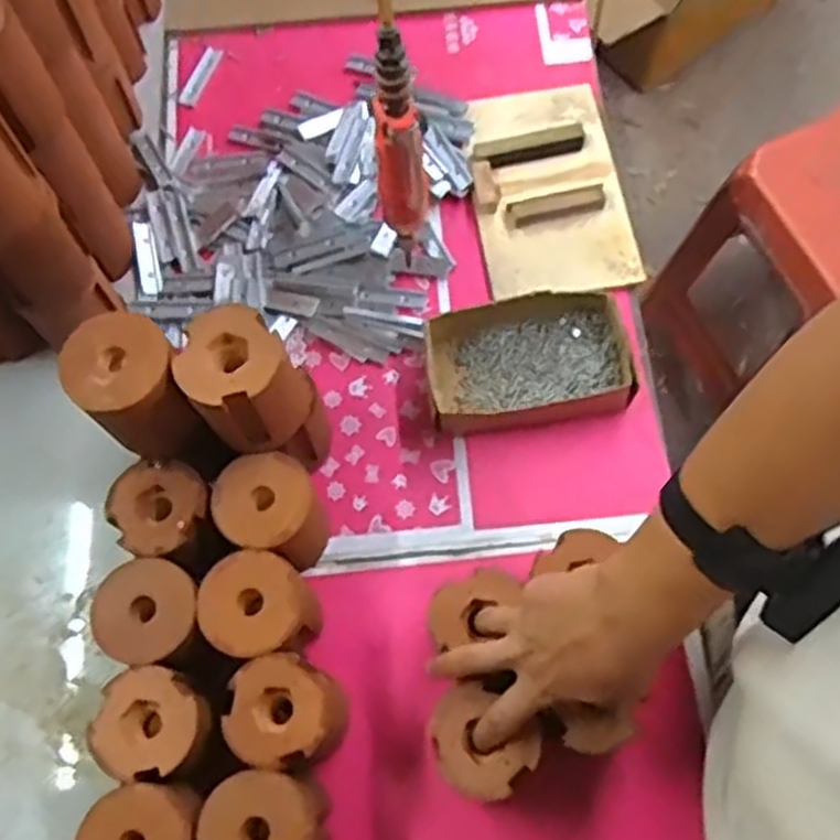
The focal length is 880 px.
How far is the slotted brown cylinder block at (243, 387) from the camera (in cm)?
66.3
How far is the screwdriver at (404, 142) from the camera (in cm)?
69.1
